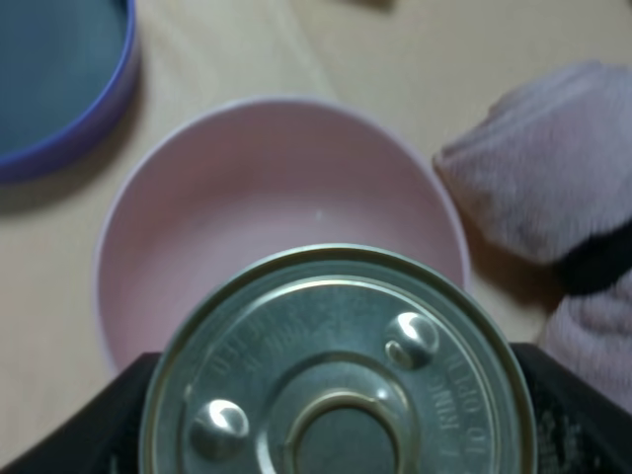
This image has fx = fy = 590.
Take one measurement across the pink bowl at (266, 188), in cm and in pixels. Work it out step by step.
Real span ~ 13.9 cm
Edge pixels: (97, 256), (432, 174)
Span in the image = sqrt((432 - 97)**2 + (256 - 174)**2) = 345 px
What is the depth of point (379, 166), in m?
0.27
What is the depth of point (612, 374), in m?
0.26
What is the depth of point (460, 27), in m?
0.35
